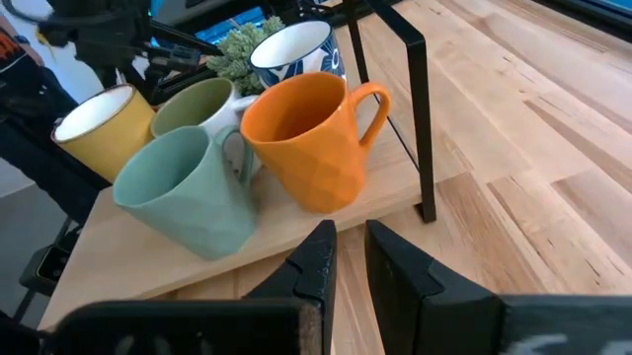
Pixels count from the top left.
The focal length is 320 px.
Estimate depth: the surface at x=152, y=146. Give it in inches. approx. 11.0 inches
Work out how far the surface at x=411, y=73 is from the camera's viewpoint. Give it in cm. approx. 19.0 centimeters
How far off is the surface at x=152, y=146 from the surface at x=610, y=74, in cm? approx. 47.7 centimeters
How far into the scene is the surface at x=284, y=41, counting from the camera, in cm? approx. 32.6 centimeters
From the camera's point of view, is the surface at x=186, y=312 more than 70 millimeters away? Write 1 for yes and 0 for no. 0
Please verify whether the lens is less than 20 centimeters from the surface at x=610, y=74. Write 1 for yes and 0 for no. 0
